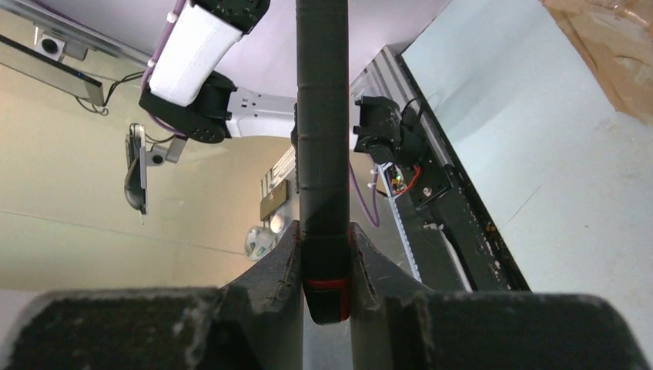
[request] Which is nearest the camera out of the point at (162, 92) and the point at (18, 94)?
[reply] the point at (162, 92)
